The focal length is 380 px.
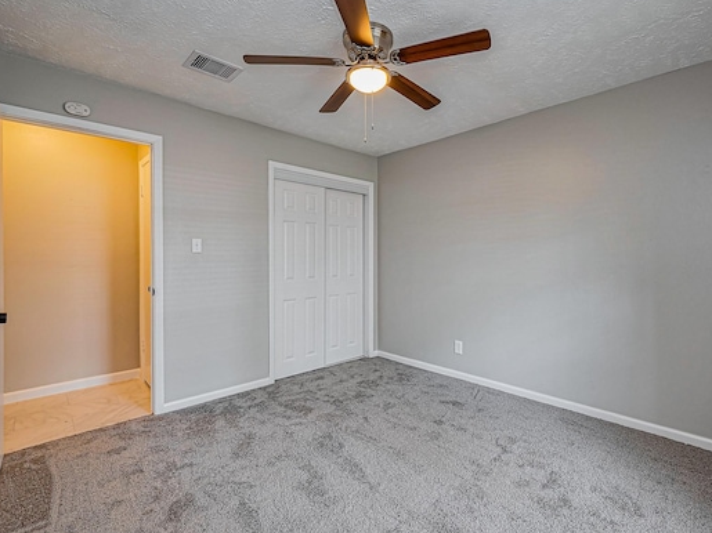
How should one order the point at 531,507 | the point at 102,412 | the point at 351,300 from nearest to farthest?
1. the point at 531,507
2. the point at 102,412
3. the point at 351,300

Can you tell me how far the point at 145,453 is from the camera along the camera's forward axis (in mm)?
2419

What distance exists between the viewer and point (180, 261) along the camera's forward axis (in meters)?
3.07

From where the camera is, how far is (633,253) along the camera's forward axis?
8.21ft

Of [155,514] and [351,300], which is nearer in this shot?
[155,514]

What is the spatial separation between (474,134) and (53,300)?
408cm

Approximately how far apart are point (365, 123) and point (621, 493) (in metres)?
3.13

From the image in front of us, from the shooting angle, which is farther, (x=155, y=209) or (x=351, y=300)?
(x=351, y=300)

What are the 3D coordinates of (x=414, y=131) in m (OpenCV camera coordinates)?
(0.56, -1.29, 3.53)

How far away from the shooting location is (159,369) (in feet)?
9.77

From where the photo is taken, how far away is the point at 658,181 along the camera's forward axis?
238 centimetres

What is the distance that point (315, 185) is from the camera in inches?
160

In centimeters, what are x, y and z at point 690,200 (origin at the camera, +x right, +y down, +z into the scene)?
(215, -42, 226)

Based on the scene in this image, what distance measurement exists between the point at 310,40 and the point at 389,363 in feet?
10.5

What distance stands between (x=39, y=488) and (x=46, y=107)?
222 cm

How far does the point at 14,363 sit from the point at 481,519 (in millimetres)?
3803

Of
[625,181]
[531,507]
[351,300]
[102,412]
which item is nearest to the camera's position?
[531,507]

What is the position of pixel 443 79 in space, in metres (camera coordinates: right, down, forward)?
(0.59, -1.25, 2.45)

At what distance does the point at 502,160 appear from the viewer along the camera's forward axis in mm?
3227

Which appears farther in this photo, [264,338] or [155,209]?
[264,338]

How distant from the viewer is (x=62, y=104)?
2.56m

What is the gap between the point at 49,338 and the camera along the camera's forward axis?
3527 millimetres

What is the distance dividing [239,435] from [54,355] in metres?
2.12
